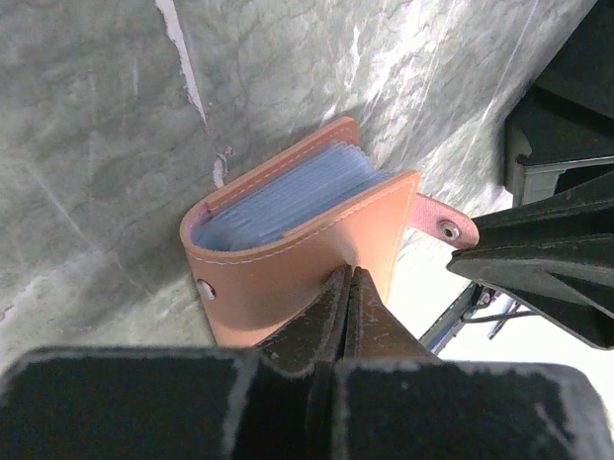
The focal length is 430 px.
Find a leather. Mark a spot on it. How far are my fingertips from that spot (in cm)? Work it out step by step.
Where the fingertips would meet: pixel (353, 275), depth ≈ 14.9 cm
Leather: pixel (268, 279), depth ≈ 12.0 cm
Ahead = object depth - fingertip depth = 12.0 - 14.9 = -2.9 cm
Right of the fingertips ≈ -2.3 cm
Down from the fingertips ≈ -0.2 cm
Total distance = √(ahead² + right² + down²) = √((-2.9)² + (-2.3)² + (-0.2)²) = 3.7 cm
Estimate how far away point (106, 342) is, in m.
0.119
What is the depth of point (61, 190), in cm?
8.7
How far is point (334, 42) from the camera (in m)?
0.123
